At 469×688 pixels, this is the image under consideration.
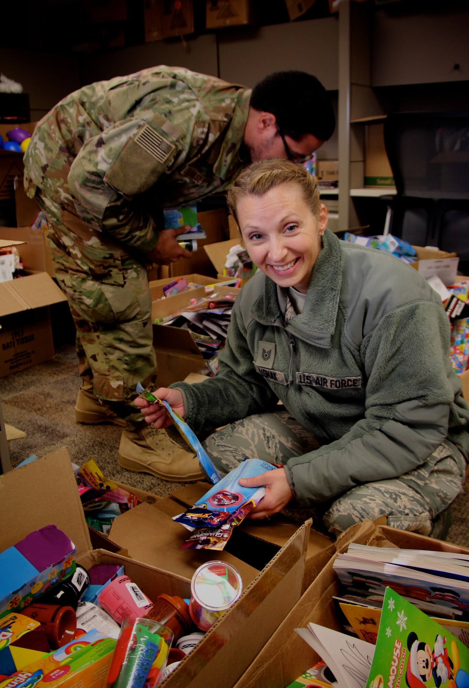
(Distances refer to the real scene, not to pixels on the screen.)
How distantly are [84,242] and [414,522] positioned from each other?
1358 millimetres

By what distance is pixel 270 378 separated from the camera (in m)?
1.38

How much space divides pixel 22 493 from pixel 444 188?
2425 mm

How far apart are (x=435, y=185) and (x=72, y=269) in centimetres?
185

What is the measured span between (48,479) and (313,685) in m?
0.61

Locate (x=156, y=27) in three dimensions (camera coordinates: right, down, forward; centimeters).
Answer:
(-58, -234, 394)

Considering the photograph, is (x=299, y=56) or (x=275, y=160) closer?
(x=275, y=160)

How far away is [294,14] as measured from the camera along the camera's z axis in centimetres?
349

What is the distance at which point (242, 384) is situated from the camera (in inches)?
59.2

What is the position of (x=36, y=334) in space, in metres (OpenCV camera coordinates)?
(-1.10, -0.05, 2.96)

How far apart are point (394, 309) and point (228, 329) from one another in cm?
53

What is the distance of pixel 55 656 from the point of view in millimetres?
833

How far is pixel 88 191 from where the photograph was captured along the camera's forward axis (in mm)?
1656

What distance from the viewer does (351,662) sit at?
743 mm

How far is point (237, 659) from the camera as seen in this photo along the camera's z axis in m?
0.74

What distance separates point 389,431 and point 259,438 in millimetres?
429

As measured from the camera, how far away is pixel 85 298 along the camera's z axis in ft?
6.13

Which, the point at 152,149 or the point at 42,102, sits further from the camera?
the point at 42,102

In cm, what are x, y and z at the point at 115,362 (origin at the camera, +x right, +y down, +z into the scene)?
(-44, 7, 194)

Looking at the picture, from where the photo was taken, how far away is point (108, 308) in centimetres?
186

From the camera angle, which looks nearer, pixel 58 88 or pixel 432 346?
pixel 432 346

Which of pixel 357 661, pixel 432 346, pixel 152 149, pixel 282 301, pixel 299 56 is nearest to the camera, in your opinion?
pixel 357 661

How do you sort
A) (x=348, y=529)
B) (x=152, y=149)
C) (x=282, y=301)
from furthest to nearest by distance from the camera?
1. (x=152, y=149)
2. (x=282, y=301)
3. (x=348, y=529)
